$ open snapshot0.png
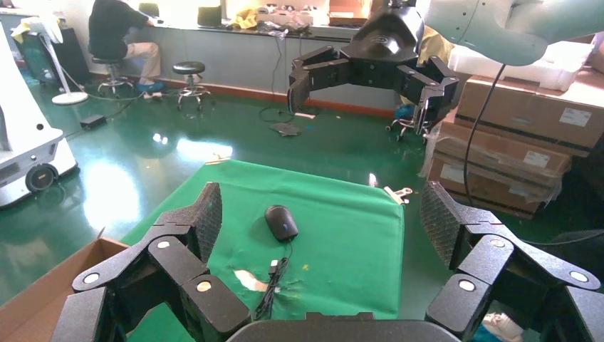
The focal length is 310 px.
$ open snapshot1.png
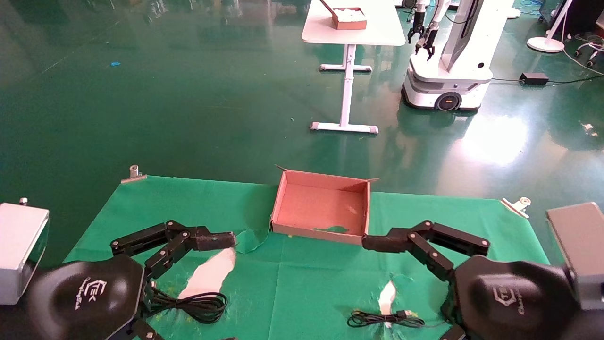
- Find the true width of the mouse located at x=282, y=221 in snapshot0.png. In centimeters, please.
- 5.8 cm, roughly.
